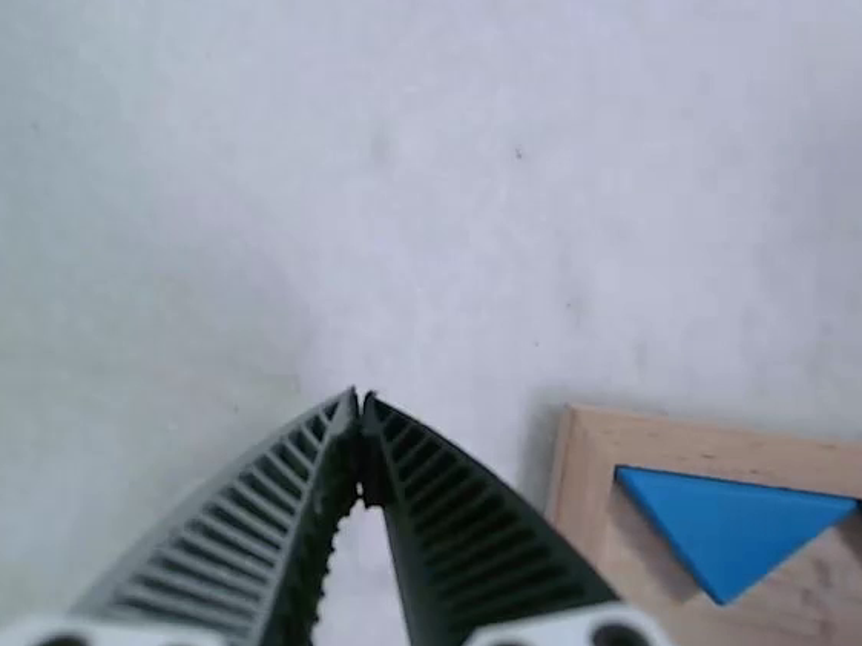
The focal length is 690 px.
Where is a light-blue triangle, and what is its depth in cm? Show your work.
Pixel: (730, 530)
Opposite edges: (719, 603), (737, 482)
Size in pixels = sqrt((737 - 719)^2 + (603 - 482)^2) = 122 px
Physical size ≈ 2.3 cm
Distance from the camera = focal length * physical size / size in pixels = 690 * 2.3 / 122 = 13.0 cm
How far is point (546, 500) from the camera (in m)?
0.142
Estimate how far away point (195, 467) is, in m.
0.142
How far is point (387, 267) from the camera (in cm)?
14.2
